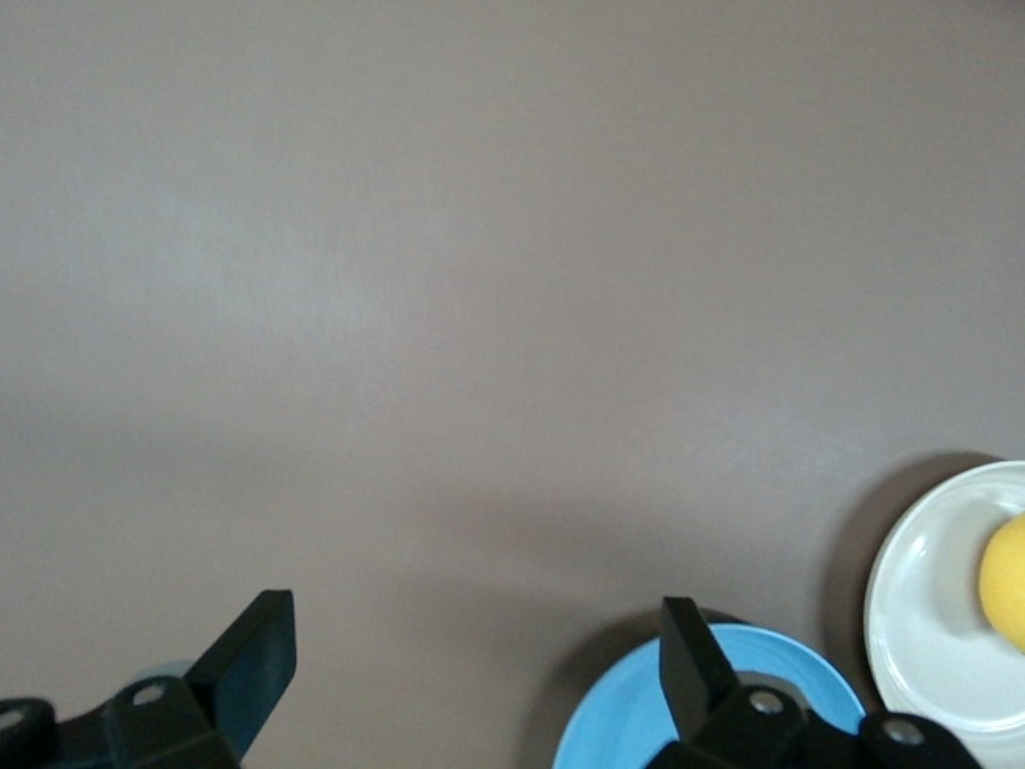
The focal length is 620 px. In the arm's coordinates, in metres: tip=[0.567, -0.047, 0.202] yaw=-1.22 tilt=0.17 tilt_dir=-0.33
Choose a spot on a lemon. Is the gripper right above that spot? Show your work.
Lemon: pixel (1001, 572)
Going straight down, the gripper lands at: (464, 512)
Offset right in the image ~ 0.314 m
Offset up in the image ~ -0.044 m
Image right, in the arm's axes = (cos(yaw), sin(yaw)) = (cos(-1.22), sin(-1.22)) = (0.344, -0.939)
Image up, in the arm's axes = (-sin(yaw), cos(yaw)) = (0.939, 0.344)
Move = offset right * image right + offset up * image up = 0.314 * (0.344, -0.939) + (-0.044) * (0.939, 0.344) = (0.067, -0.310) m
New position = tip + move = (0.567, -0.047) + (0.067, -0.310) = (0.634, -0.357) m
Distance to move = sqrt(0.067**2 + (-0.310)**2) = 0.317 m
Lined up (within 0.02 m)? 0.317 >= 0.02, so no
